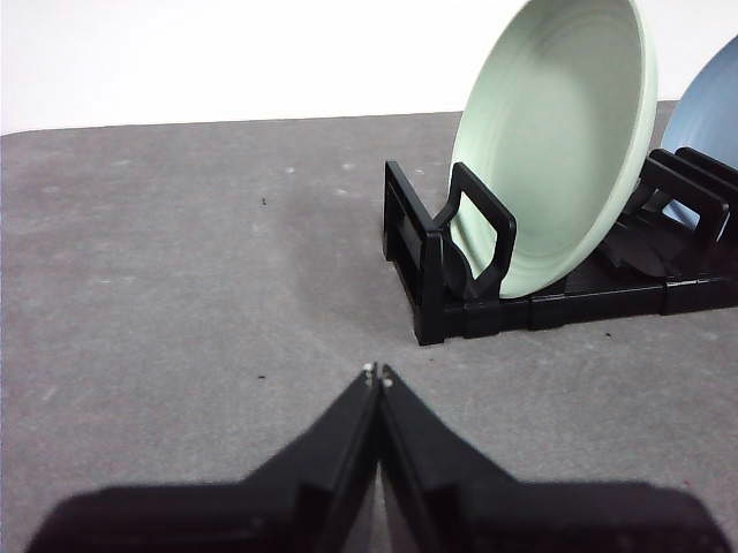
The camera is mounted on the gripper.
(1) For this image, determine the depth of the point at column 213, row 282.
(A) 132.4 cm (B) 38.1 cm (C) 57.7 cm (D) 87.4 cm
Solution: (B) 38.1 cm
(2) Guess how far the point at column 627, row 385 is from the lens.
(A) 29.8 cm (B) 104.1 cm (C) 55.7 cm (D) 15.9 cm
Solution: (A) 29.8 cm
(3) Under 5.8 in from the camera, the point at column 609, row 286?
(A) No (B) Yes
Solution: (A) No
